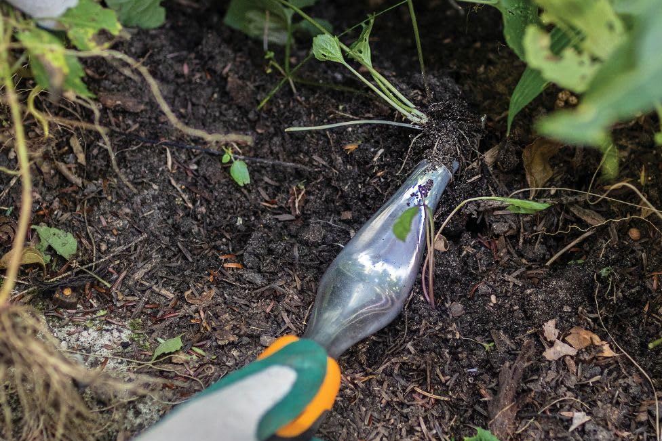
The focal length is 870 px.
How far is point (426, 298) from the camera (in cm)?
55.8
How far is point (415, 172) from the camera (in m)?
0.575
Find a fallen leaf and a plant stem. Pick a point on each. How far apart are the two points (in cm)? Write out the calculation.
Fallen leaf: pixel (538, 162), depth ≈ 58.5 cm
Plant stem: pixel (351, 122), depth ≈ 59.9 cm
Offset in the image plane ≈ 13.0 cm
Depth offset = 59.9 − 58.5 = 1.4 cm
Distance = √(offset in the image plane² + depth offset²) = √(13.0² + 1.4²) = 13.1 cm
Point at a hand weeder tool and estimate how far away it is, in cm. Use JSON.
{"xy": [363, 292], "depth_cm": 53.3}
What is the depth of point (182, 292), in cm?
55.5
